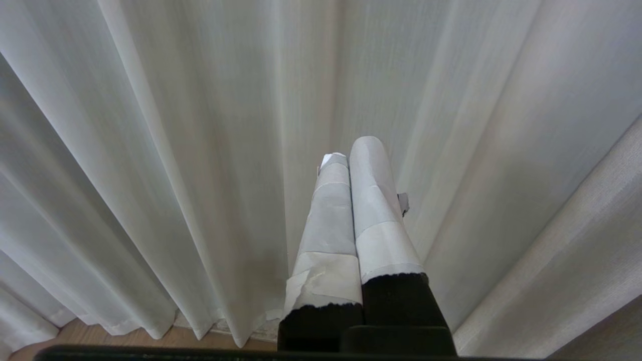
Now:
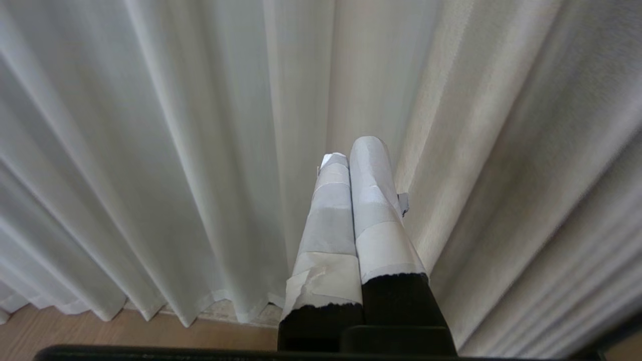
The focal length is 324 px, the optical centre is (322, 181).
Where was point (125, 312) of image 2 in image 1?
[175, 329]
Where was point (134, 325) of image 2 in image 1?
[185, 343]
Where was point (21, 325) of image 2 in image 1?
[69, 341]
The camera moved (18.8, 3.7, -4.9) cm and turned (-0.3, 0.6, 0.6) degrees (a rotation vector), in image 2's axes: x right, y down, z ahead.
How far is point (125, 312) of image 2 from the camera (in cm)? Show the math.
Match in image 1: (175, 329)
Lens distortion: small
Without the rotation = (175, 329) rotated by (0.3, -0.6, -0.6) degrees = (173, 329)
Shift in x = 173 - 125 = 48 px
Pixels from centre = 173 - 322 = -149 px
Depth = (focal length · move right - pixels from centre · move ahead) / shift = (324 · 18.8 - (-149) · (-4.9)) / 48 = (6091.2 - 730.1) / 48 = 5361.1 / 48 = 111.7 cm
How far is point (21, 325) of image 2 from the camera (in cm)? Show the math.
Match in image 1: (69, 341)
Lens distortion: small
Without the rotation = (69, 341) rotated by (0.3, -0.6, -0.6) degrees = (66, 343)
Shift in x = 66 - 21 = 45 px
Pixels from centre = 66 - 322 = -256 px
Depth = (focal length · move right - pixels from centre · move ahead) / shift = (324 · 18.8 - (-256) · (-4.9)) / 45 = (6091.2 - 1254.4) / 45 = 4836.8 / 45 = 107.5 cm
